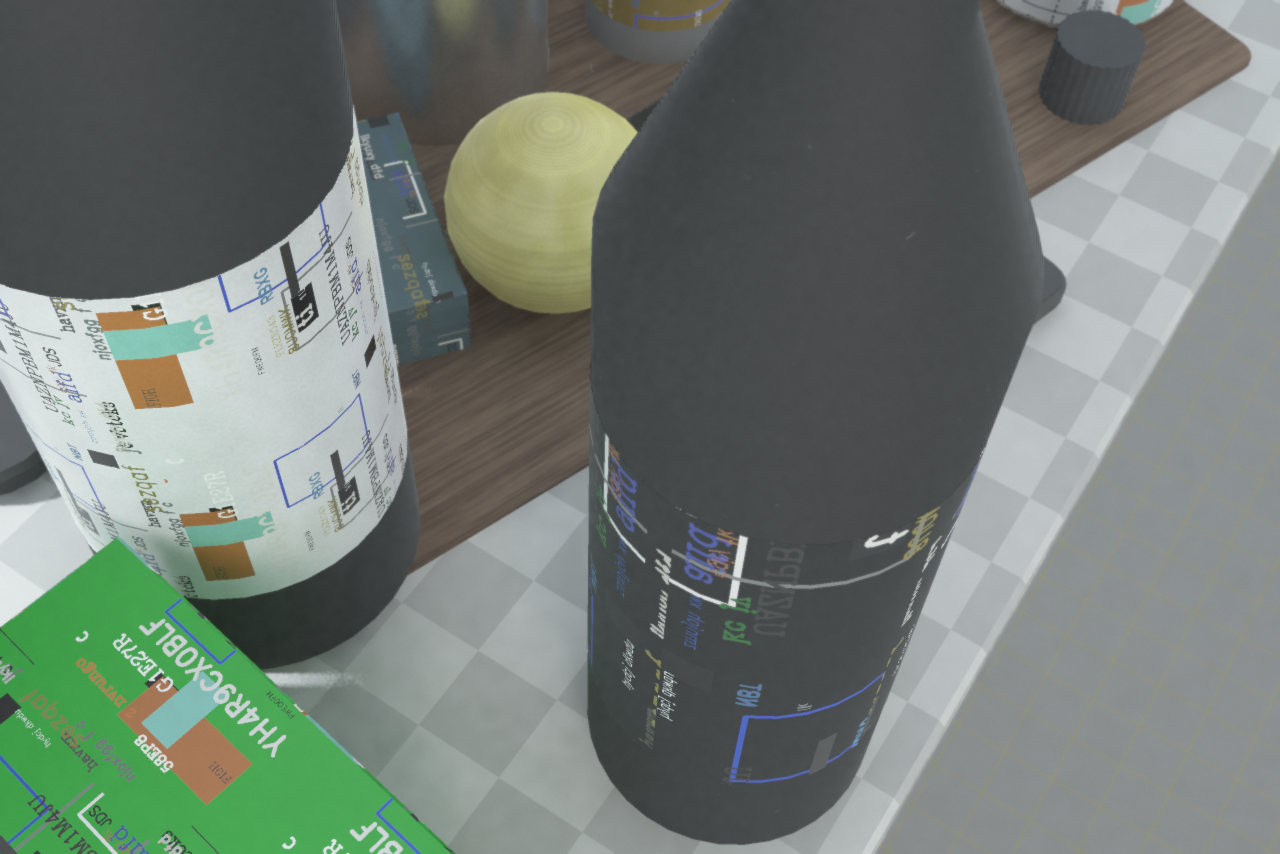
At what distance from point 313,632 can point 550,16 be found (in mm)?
269

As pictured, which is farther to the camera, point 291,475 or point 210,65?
point 291,475

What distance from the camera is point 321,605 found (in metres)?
0.390

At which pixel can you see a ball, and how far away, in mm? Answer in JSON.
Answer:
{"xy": [533, 197], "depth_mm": 428}

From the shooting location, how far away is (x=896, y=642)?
0.315m

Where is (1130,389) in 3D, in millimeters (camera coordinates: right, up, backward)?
(154, 12, -471)

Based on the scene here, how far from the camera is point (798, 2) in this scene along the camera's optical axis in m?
0.198

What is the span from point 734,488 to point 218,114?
0.354 ft

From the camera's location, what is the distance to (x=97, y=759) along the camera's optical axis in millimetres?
309

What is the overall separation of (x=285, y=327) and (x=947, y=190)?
14.7 centimetres

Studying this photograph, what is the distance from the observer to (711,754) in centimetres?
33.8

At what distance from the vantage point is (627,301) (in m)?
0.239

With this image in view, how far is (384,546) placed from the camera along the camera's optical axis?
39.7 centimetres

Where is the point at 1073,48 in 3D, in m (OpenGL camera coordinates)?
(0.150, 0.131, -0.520)

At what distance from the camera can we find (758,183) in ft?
0.703

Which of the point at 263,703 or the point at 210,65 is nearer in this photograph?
the point at 210,65

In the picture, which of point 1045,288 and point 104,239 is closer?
point 104,239

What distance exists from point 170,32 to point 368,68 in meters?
0.267
